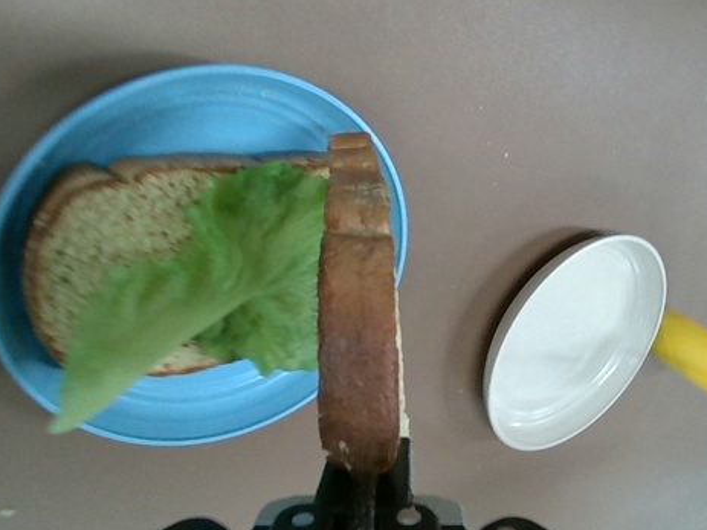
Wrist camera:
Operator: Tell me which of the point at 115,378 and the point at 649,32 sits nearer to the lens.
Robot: the point at 115,378
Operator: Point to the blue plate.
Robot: 187,104
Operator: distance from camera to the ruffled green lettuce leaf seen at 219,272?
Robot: 0.268 m
